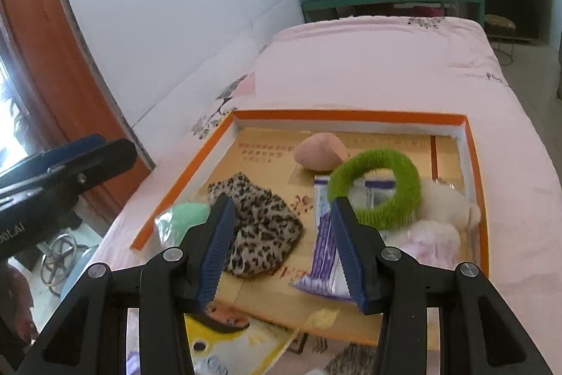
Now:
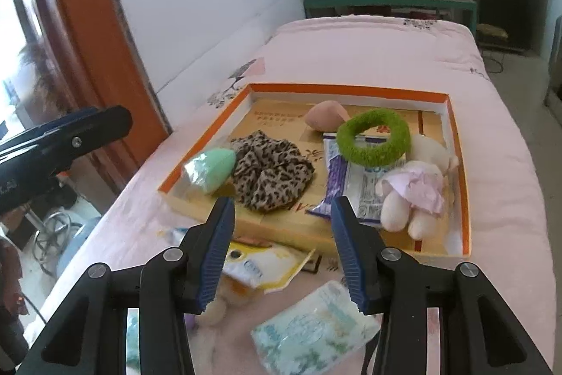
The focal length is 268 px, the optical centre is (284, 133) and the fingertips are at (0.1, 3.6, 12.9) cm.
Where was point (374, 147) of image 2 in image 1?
[375, 202]
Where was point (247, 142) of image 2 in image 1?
[225, 190]
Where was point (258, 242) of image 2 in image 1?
[234, 319]
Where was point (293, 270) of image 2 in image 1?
[270, 357]
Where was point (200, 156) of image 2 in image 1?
[169, 213]
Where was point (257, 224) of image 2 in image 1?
[234, 295]
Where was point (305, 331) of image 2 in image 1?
out of view
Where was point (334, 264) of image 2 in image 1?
[321, 344]
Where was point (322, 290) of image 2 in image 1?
out of view
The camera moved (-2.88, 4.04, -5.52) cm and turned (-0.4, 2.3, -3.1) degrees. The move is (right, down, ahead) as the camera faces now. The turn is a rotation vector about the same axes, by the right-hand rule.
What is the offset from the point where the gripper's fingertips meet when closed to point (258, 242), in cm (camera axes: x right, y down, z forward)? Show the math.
Match in image 1: (234, 319)
Lens distortion: too large to triangulate
Estimated depth ≈ 21.4 cm
Right of the camera ≈ -2.2 cm
Down from the camera ≈ 9.2 cm
Offset = (right, down, depth) - fingertips = (-2.2, 9.2, 21.4) - (0.1, 3.6, 12.9) = (-2.3, 5.6, 8.5) cm
Between the fingers? no
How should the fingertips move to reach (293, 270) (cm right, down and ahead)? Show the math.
Match in image 1: (270, 357)
Lens distortion: too large to triangulate
Estimated depth ≈ 18.1 cm
Right of the camera ≈ 0.6 cm
Down from the camera ≈ 10.2 cm
Offset = (right, down, depth) - fingertips = (0.6, 10.2, 18.1) - (0.1, 3.6, 12.9) = (0.5, 6.6, 5.2) cm
Between the fingers? no
